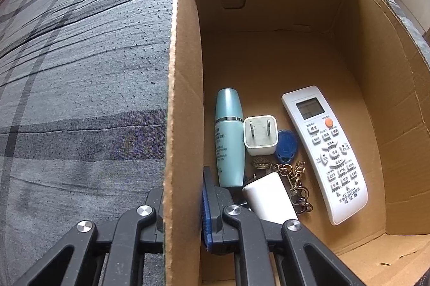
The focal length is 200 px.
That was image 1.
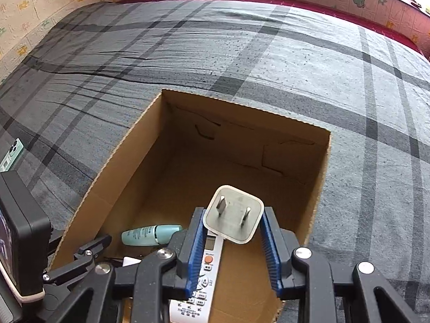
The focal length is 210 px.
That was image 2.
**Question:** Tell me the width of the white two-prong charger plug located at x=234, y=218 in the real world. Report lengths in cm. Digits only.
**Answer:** 2.7

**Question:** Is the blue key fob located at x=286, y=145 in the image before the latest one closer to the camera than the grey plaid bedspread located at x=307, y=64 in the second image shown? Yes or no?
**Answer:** yes

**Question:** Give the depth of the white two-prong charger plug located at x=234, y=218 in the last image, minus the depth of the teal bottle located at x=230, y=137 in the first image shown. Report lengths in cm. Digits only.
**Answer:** -5.4

